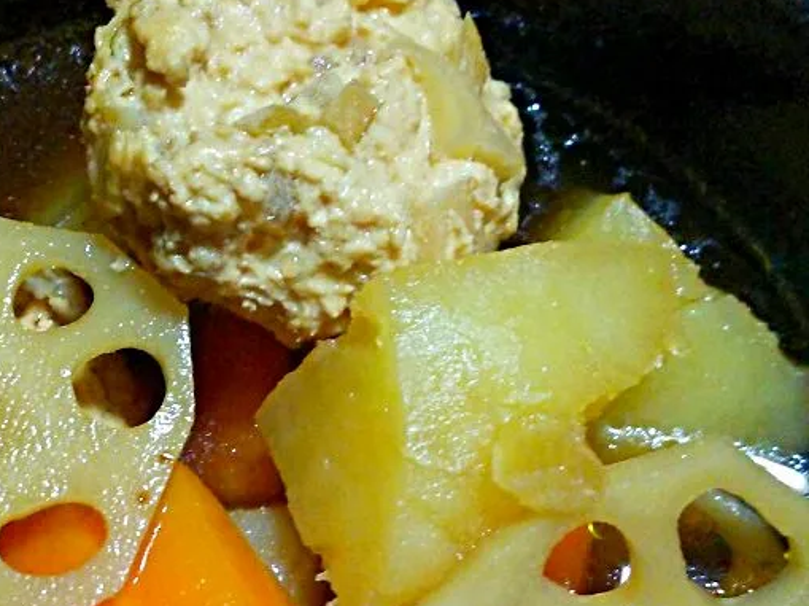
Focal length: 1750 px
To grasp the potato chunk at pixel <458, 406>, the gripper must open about 2.7 cm.
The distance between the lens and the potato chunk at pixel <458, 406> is 16.2 cm.
